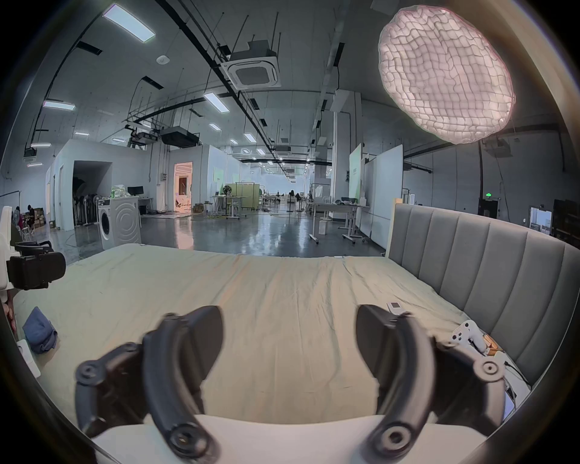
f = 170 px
**Checking: how far is the spot at pixel (400, 112) from my camera right now (feet)?**
16.7 feet.

**Checking: how far is the spot at pixel (426, 280) from my camera right now (feet)?**
2.0 feet.

**Checking: how far is the spot at pixel (153, 310) from my camera right now (feet)?**
1.3 feet.

**Checking: how far is the spot at pixel (152, 268) from my camera right now (feet)?**
2.2 feet.

**Checking: how far is the spot at pixel (325, 130) from my camera right now (feet)?**
20.6 feet.

**Checking: how far is the spot at pixel (329, 128) from my camera right now (feet)?**
20.4 feet.

**From this vantage point, how far off is the spot at pixel (157, 215) (feet)?**
18.4 feet.

